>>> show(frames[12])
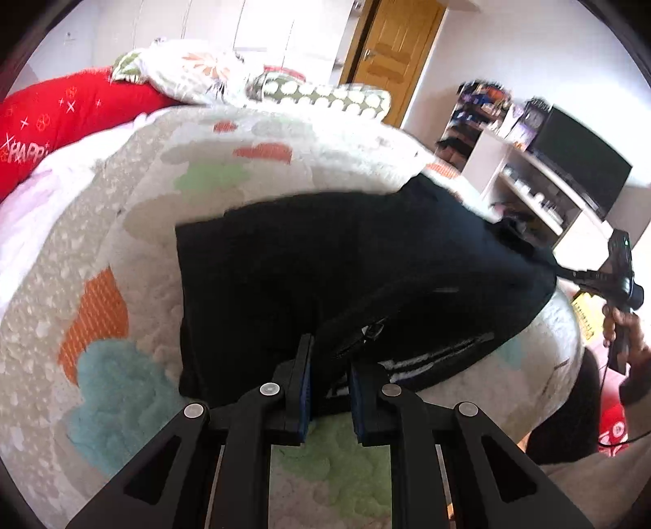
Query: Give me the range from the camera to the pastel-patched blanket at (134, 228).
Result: 188 mm from the camera.
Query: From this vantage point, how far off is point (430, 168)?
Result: It's roughly 481 mm from the lens.
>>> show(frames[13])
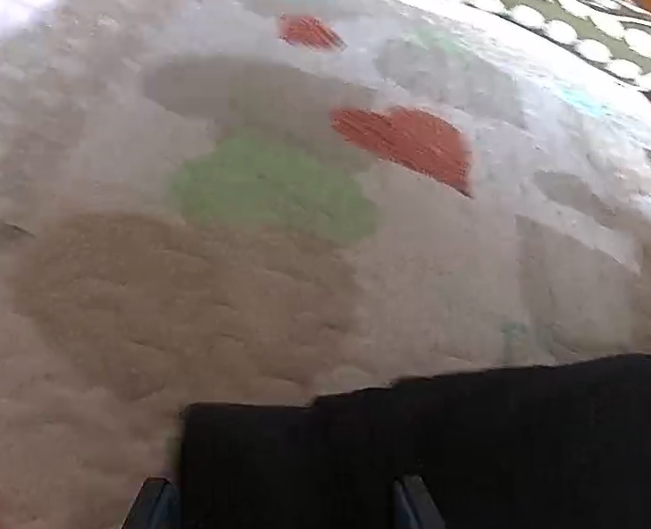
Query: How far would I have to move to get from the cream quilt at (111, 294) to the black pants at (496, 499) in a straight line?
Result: Somewhere around 163 mm.
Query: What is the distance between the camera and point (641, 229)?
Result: The camera is 391 mm from point (641, 229).
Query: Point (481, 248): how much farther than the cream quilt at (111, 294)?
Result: Something like 94 mm.
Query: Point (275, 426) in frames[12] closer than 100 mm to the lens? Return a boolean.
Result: True
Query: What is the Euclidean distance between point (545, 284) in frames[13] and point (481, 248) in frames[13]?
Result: Estimated: 43 mm.
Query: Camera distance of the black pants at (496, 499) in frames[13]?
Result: 166 mm.
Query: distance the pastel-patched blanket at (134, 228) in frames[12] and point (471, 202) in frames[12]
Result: Estimated: 518 mm.
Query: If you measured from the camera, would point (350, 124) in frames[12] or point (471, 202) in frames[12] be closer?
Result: Closer: point (471, 202) in frames[12]
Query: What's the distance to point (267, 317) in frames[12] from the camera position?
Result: Its depth is about 136 mm.
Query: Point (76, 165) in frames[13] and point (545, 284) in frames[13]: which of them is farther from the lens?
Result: Point (545, 284) in frames[13] is farther.
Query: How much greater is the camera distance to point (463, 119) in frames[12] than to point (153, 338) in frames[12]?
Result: 1808 mm farther.
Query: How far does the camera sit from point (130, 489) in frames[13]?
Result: Roughly 155 mm.
